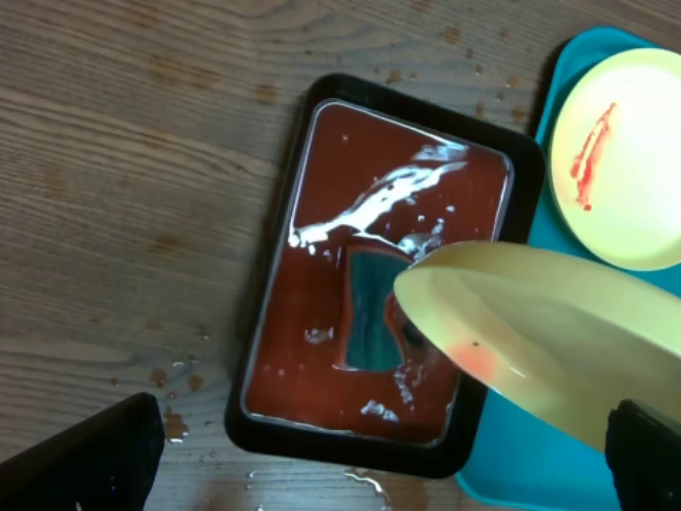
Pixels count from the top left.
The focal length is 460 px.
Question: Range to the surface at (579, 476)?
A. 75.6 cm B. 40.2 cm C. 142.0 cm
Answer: B

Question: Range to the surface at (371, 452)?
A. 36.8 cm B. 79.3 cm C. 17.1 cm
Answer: A

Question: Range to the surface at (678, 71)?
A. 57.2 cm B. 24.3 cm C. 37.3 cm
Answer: C

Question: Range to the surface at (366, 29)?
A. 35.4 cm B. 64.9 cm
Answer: A

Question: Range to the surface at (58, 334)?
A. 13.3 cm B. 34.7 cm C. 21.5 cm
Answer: B

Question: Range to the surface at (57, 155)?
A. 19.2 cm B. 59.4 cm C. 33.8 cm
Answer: C

